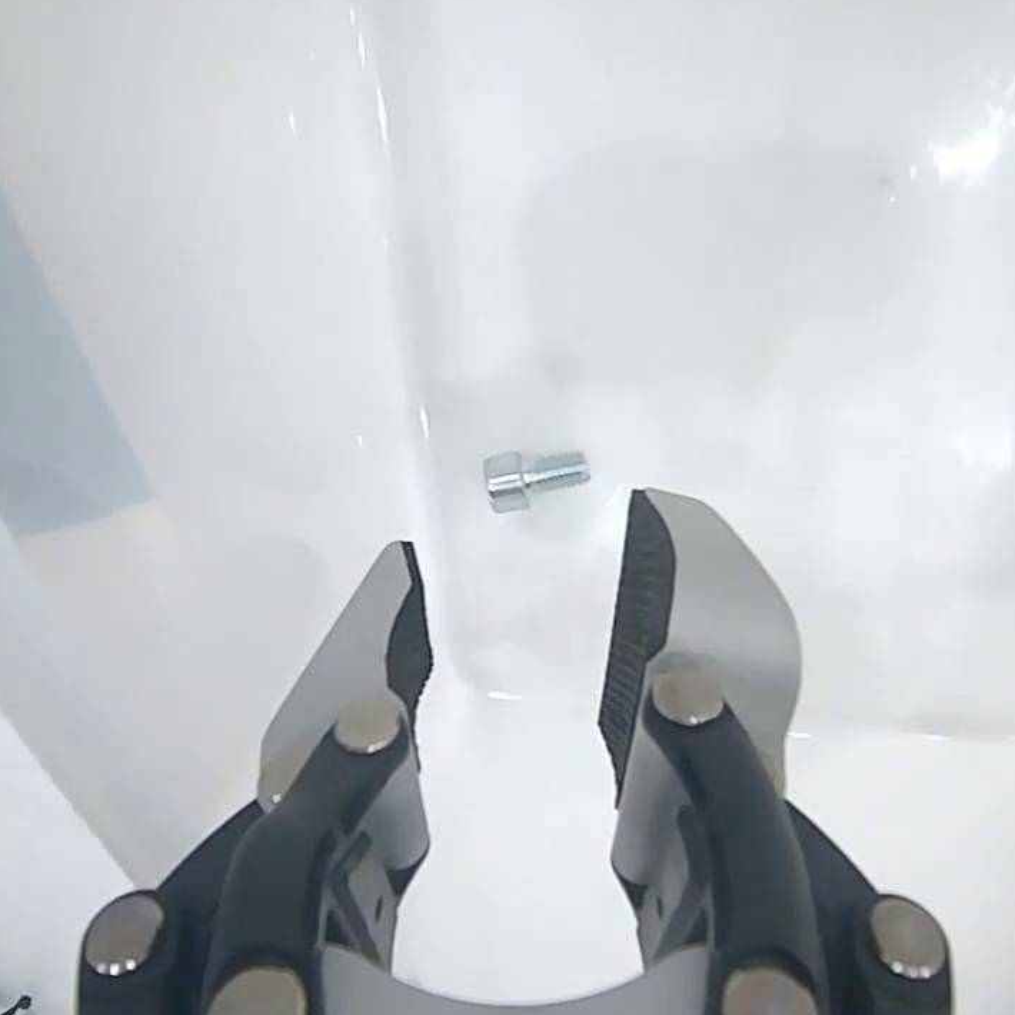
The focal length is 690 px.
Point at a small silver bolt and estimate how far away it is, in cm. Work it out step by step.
Location: (533, 475)
Edges: (485, 486), (588, 467)
Size in pixels = sqrt((588 - 485)^2 + (486 - 467)^2) = 105 px
True size ≈ 2.4 cm
Depth = focal length * true size / size in pixels = 690 * 2.4 / 105 = 15.8 cm
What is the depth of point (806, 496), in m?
0.153
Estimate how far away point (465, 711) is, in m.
0.215
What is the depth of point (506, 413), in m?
0.152
